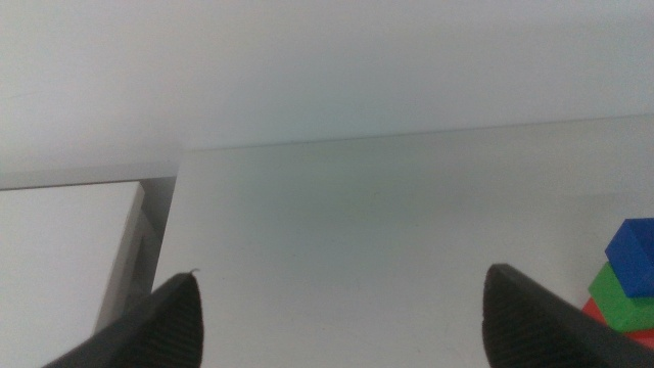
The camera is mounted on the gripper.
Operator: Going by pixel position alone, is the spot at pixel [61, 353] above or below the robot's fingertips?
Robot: Below.
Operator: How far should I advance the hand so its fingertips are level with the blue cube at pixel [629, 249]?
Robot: 0.261 metres.
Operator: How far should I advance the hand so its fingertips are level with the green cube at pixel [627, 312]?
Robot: 0.249 metres.
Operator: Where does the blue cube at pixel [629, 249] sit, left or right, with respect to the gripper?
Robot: Right.
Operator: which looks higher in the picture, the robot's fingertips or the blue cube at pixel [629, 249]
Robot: The blue cube at pixel [629, 249].
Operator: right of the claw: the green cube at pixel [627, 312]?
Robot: Yes.
